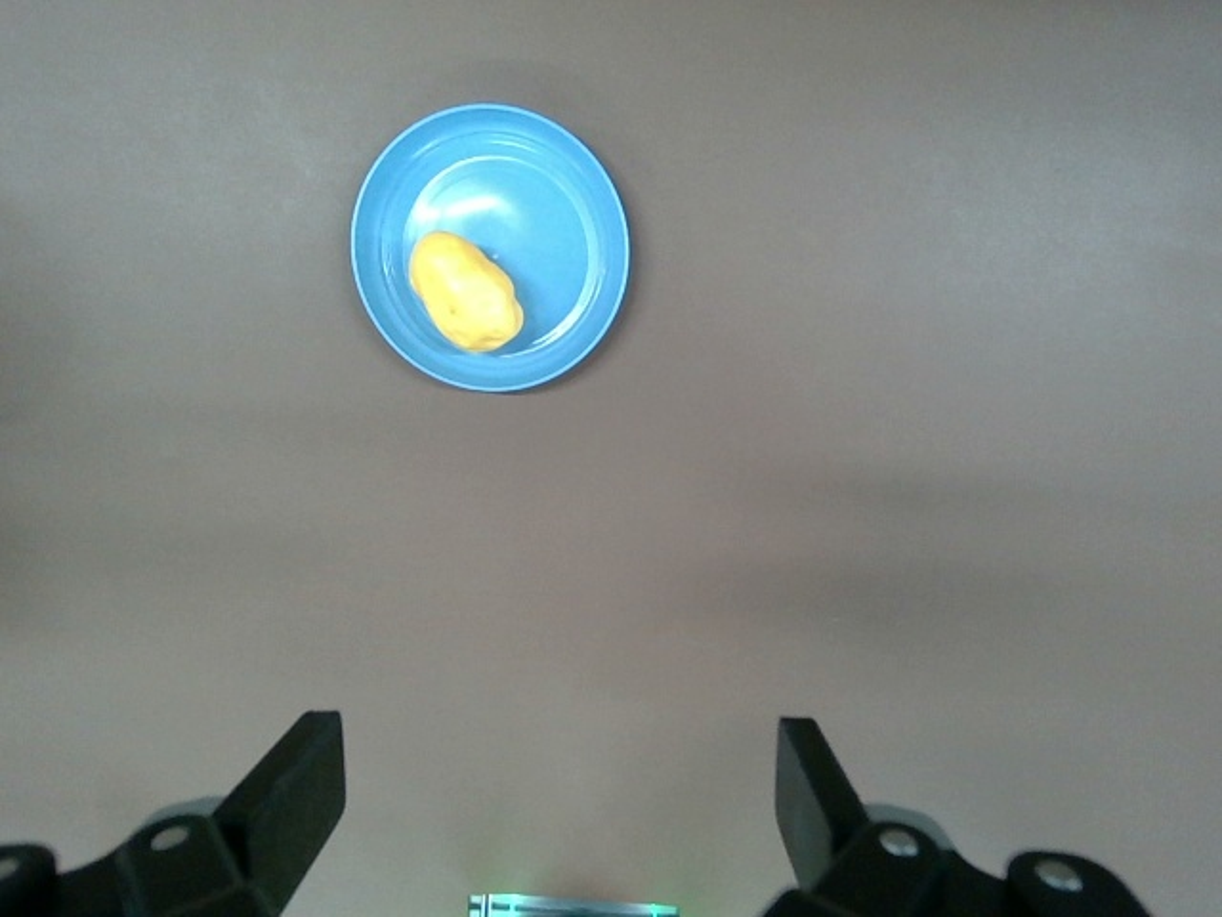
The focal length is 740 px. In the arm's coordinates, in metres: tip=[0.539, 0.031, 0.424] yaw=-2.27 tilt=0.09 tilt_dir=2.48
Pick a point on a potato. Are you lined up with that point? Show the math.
Potato: at (466, 291)
Going straight down, the gripper lands at: (594, 425)
Error right in the picture ≈ -0.086 m
Error up in the picture ≈ 0.103 m
Picture right, in the arm's axes = (cos(yaw), sin(yaw)) = (cos(-2.27), sin(-2.27)) = (-0.644, -0.765)
Picture up, in the arm's axes = (-sin(yaw), cos(yaw)) = (0.765, -0.644)
Move = error right · picture right + error up · picture up = -0.086 · (-0.644, -0.765) + 0.103 · (0.765, -0.644) = (0.134, -0.001) m
Target = tip + move = (0.539, 0.031) + (0.134, -0.001) = (0.673, 0.030) m
Distance to move = √(0.134² + (-0.001)²) = 0.134 m
Lined up (within 0.02 m)? 0.134 ≥ 0.02, so no
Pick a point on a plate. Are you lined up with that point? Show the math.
Plate: at (568, 222)
Going straight down, the gripper lands at: (594, 425)
Error right in the picture ≈ -0.018 m
Error up in the picture ≈ 0.152 m
Picture right, in the arm's axes = (cos(yaw), sin(yaw)) = (cos(-2.27), sin(-2.27)) = (-0.644, -0.765)
Picture up, in the arm's axes = (-sin(yaw), cos(yaw)) = (0.765, -0.644)
Move = error right · picture right + error up · picture up = -0.018 · (-0.644, -0.765) + 0.152 · (0.765, -0.644) = (0.128, -0.084) m
Target = tip + move = (0.539, 0.031) + (0.128, -0.084) = (0.667, -0.053) m
Distance to move = √(0.128² + (-0.084)²) = 0.153 m
Lined up (within 0.02 m)? 0.153 ≥ 0.02, so no
